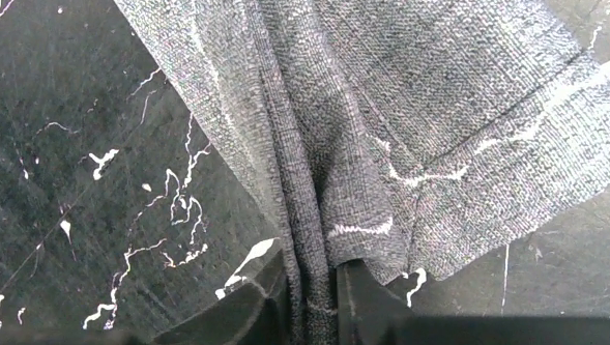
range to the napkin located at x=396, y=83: 0.132 m
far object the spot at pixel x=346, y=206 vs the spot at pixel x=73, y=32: the spot at pixel x=73, y=32
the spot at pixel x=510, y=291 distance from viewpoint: 0.148 m
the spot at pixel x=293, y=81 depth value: 0.126 m
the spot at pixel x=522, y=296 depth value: 0.147 m
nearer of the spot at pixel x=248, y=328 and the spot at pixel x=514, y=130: the spot at pixel x=248, y=328
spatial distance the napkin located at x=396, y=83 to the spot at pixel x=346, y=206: 0.040 m
